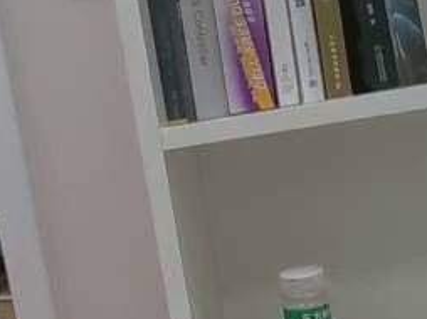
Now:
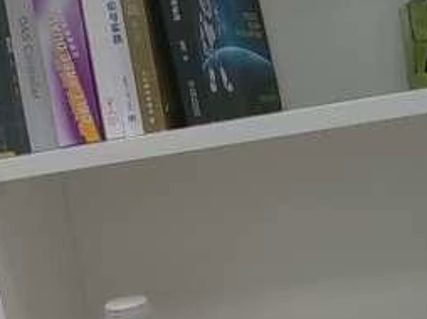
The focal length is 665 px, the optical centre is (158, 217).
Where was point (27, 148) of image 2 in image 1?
[195, 116]
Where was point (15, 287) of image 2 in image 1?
[187, 257]
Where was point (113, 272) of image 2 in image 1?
[245, 249]
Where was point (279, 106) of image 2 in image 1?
out of view
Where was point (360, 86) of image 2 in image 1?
out of view
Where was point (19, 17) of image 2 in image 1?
out of view
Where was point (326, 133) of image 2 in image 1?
out of view
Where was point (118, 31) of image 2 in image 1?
out of view
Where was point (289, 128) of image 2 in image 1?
out of view
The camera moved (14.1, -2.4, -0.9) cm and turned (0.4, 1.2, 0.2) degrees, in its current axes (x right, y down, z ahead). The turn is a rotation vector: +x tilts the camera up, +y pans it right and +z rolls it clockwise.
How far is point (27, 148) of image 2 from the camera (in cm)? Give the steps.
Same point in image 1: (195, 116)
Lens distortion: small
Corrected for the turn = (195, 116) rotated by (-0.4, -1.2, -0.2) degrees = (181, 121)
Parallax in x = 181 - 27 = 154 px
Pixels from centre = 181 - 158 = 23 px
Depth = (focal length * move right - pixels from centre * move ahead) / parallax = (665 * 14.1 - 23 * (-0.9)) / 154 = (9376.5 - (-20.7)) / 154 = 9397.2 / 154 = 61.0 cm
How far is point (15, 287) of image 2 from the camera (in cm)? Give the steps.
Same point in image 1: (187, 257)
Lens distortion: small
Corrected for the turn = (187, 257) rotated by (-0.4, -1.2, -0.2) degrees = (173, 262)
Parallax in x = 173 - 15 = 158 px
Pixels from centre = 173 - 158 = 15 px
Depth = (focal length * move right - pixels from centre * move ahead) / parallax = (665 * 14.1 - 15 * (-0.9)) / 158 = (9376.5 - (-13.5)) / 158 = 9390 / 158 = 59.4 cm
